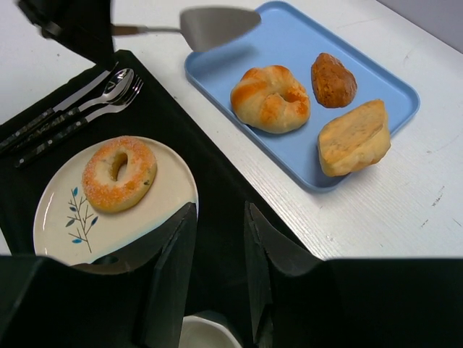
1. What's the as-the-crow-flies distance from the round roll @ <270, 97> to the square bun @ <353, 138>?
A: 5.6 centimetres B: 11.5 centimetres
B
2. Let's figure out how wide the square bun @ <353, 138> is.
A: 17.7 centimetres B: 8.8 centimetres
B
3. The round roll @ <270, 97> is how far from the camera?
A: 21.4 centimetres B: 36.8 centimetres C: 12.5 centimetres D: 7.3 centimetres
B
